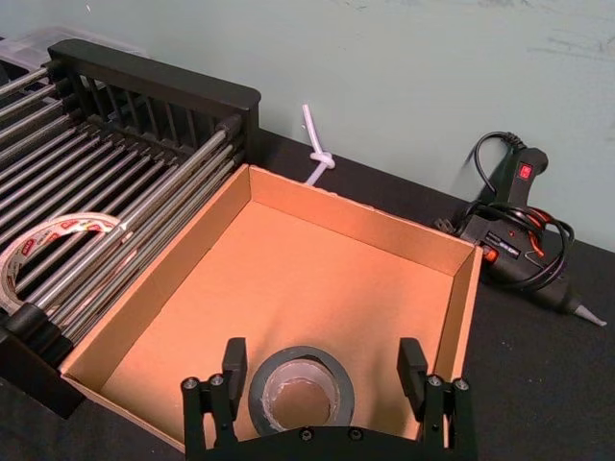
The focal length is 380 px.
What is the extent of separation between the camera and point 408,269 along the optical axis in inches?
11.98

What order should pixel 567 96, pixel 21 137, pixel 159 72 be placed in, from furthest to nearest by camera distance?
1. pixel 21 137
2. pixel 159 72
3. pixel 567 96

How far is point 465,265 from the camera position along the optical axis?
28.0 centimetres

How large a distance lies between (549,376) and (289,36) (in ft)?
1.12

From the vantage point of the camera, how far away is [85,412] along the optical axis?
0.732 ft

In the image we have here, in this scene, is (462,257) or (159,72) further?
(159,72)

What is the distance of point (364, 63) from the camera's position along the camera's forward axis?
328 millimetres

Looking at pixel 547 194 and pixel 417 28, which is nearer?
pixel 417 28

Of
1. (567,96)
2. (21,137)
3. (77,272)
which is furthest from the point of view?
(21,137)

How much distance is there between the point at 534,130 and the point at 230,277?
269 mm

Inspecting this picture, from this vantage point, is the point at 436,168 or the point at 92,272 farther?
the point at 436,168

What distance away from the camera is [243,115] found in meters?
0.29

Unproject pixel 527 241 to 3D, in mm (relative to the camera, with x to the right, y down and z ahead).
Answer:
(163, 4, 281)

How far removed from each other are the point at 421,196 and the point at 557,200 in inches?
4.60

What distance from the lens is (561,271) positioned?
263 millimetres

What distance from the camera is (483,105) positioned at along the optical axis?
30.7 cm

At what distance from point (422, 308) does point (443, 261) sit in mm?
42

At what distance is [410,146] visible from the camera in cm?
36.1

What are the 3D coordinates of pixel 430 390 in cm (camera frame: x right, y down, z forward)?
(4.9, 6.2, 15.2)

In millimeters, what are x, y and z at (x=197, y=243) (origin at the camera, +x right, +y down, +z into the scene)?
(-84, 5, 284)

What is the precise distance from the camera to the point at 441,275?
0.992ft

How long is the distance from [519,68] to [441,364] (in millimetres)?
222

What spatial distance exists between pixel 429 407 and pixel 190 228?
0.19 metres
